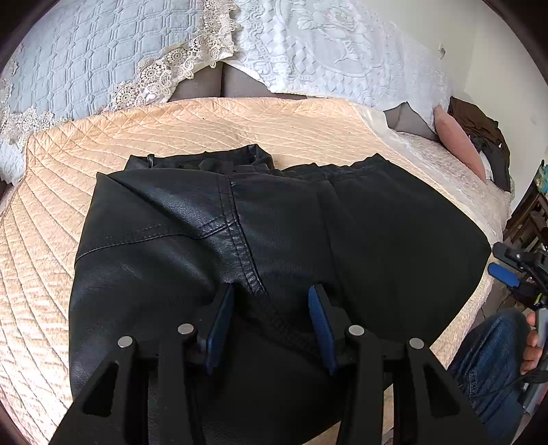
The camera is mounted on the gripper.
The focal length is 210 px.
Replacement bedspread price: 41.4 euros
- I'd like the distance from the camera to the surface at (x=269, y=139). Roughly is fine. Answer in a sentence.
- Seen from the camera, the surface at (x=269, y=139) lies at a depth of 37 centimetres.
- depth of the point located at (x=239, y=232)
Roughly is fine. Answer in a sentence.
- The distance from the camera to the point located at (x=239, y=232) is 14 centimetres.
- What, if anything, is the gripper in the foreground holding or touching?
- It isn't clearly holding anything, though its fingers are open at the black fabric and may be touching it.
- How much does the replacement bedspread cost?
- The replacement bedspread costs 41.4 euros.
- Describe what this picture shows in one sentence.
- Black clothing or fabric lies on a bed with a peach quilted cover, with dark, blue-tipped gripper fingers in the foreground and a person's hand holding a similar blue and black device at the right edge.
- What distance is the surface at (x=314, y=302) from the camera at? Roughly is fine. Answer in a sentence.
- The distance between the lens and the surface at (x=314, y=302) is 11 centimetres.
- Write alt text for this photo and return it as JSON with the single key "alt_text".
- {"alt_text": "Black fabric spread on a peach quilted bed, with lace-edged white bedding behind it and gripper fingers in front."}
